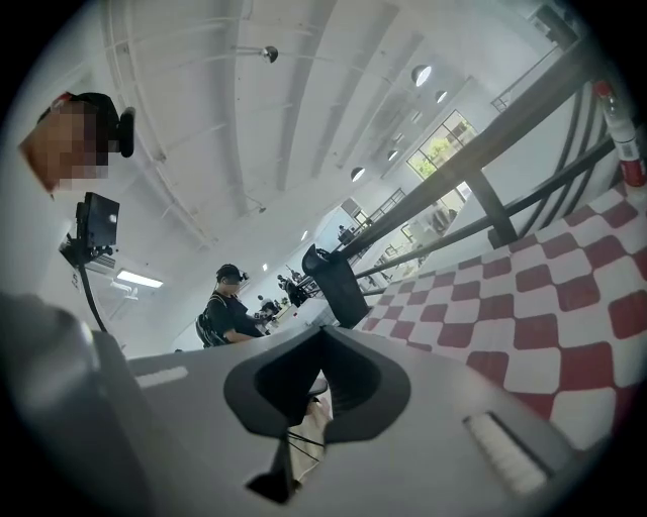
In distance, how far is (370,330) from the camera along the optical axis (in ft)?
1.823

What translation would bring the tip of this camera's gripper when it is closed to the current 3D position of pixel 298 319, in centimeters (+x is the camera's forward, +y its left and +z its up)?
(125.7, 22.2, -57.1)

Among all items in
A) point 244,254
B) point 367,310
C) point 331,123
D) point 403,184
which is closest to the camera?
point 367,310

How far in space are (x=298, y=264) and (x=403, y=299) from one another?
4.914 m

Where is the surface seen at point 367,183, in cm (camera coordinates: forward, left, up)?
(573.5, -179.8, 285.1)

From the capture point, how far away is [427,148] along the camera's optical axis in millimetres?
4358

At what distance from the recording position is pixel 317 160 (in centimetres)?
436.4

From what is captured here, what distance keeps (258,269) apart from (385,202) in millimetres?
5259

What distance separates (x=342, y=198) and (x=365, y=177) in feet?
4.475

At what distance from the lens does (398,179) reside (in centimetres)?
548.5

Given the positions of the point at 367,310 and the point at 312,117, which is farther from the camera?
the point at 312,117

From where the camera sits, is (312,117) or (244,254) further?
(244,254)

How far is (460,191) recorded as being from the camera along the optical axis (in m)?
4.017

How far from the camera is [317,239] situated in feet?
17.834

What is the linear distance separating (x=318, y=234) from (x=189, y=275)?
4478 mm

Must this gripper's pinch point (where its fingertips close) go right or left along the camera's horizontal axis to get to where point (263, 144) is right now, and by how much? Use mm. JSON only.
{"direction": "left", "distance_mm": 1292}

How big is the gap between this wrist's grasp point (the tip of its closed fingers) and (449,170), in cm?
57.1

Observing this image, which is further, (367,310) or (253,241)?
(253,241)

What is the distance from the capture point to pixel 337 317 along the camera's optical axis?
1.171 m

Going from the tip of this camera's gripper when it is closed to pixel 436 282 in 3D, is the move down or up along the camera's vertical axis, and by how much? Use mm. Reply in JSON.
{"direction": "down", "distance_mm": 52}

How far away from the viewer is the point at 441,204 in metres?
4.678

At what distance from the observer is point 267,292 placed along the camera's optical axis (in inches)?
199.44

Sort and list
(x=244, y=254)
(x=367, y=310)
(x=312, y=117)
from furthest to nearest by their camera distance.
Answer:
(x=244, y=254), (x=312, y=117), (x=367, y=310)

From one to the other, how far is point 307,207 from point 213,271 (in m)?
3.640

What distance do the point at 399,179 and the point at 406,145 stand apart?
52.96 inches

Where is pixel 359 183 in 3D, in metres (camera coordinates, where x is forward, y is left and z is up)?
(5.609, -1.428, 2.768)

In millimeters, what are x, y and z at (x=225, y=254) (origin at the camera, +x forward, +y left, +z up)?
(4126, 2905, -43)
